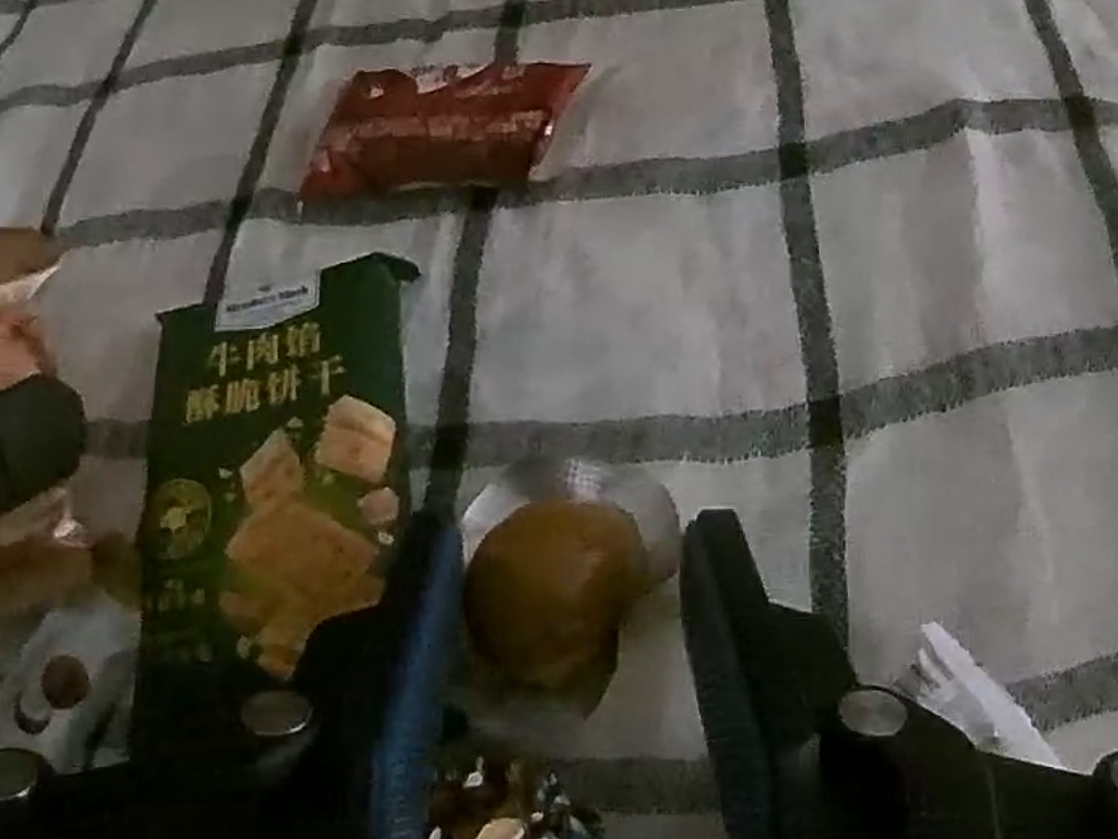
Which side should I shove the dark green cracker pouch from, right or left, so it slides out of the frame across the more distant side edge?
Left
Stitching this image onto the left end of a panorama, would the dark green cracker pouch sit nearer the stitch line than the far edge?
No
